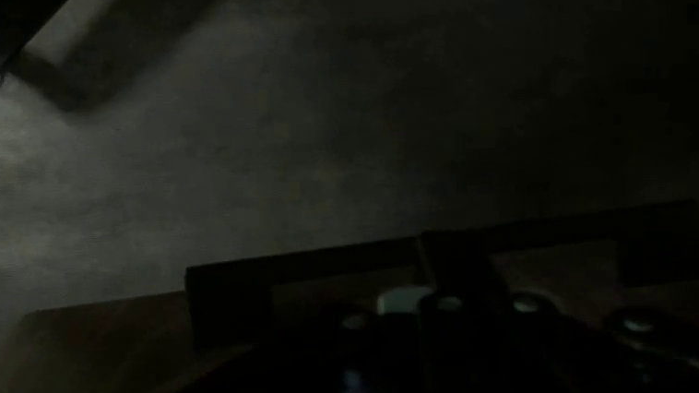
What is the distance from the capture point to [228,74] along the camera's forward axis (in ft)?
3.39

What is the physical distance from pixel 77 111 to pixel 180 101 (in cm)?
15.6

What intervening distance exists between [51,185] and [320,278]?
87.5 centimetres

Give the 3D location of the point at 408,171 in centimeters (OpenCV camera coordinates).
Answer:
(9.6, -4.1, 110.5)

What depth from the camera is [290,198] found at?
3.575 feet

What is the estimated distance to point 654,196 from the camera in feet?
3.82

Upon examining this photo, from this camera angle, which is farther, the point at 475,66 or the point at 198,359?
the point at 475,66

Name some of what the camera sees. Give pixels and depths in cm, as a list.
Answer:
- dark leg (5,29): 84.1 cm
- black drawer handle (318,263): 28.9 cm

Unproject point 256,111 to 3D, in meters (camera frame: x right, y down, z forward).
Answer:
(-0.145, -0.133, 1.051)

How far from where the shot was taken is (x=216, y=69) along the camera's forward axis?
1029 mm

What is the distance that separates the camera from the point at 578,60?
3.599 ft

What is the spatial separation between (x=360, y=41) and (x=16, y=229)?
61.3 centimetres

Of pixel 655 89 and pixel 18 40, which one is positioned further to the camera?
pixel 655 89

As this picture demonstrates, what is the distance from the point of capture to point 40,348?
0.31 metres

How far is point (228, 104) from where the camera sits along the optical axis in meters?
1.04

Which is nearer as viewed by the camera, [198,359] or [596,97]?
[198,359]

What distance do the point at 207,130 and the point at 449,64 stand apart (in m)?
0.39

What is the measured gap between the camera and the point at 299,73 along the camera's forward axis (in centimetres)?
104.8
